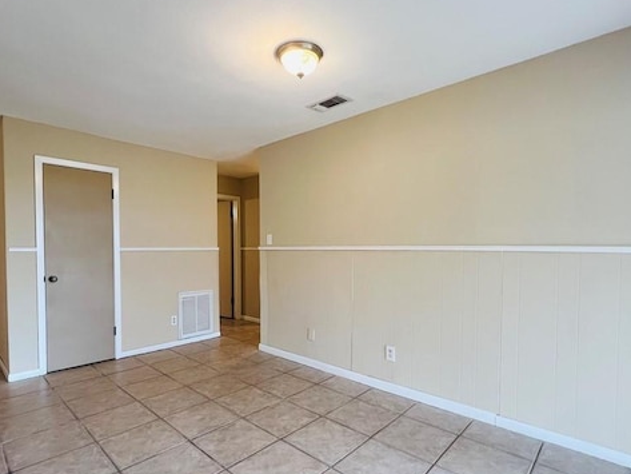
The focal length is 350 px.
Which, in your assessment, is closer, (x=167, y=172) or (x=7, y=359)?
(x=7, y=359)

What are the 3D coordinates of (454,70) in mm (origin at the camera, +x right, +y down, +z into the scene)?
(942, -1130, 2518)

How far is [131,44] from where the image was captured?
2.13 m

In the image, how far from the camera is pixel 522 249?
2358 millimetres

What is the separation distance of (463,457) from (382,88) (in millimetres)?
2569

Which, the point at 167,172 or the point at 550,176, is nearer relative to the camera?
the point at 550,176

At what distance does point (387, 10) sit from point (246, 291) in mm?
4960

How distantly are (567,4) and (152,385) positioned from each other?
3883 millimetres

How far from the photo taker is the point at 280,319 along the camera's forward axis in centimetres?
397

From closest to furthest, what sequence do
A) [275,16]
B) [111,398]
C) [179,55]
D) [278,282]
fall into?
[275,16] < [179,55] < [111,398] < [278,282]

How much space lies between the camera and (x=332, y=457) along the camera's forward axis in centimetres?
201

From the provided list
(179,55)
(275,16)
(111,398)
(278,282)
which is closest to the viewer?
(275,16)

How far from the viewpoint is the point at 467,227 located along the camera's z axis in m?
2.61

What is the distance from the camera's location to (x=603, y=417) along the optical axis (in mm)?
2051

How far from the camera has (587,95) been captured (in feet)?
7.17

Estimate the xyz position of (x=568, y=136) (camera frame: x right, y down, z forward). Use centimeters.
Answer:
(153, -60, 223)

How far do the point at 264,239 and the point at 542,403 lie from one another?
10.0 ft

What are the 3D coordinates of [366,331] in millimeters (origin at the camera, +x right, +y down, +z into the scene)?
(453, 872, 3167)

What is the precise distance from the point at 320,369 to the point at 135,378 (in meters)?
1.79

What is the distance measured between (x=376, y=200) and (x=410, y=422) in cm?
178

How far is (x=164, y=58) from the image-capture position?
229 centimetres

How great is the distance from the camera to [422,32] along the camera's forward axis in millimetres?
2091

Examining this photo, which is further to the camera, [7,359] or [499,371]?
[7,359]
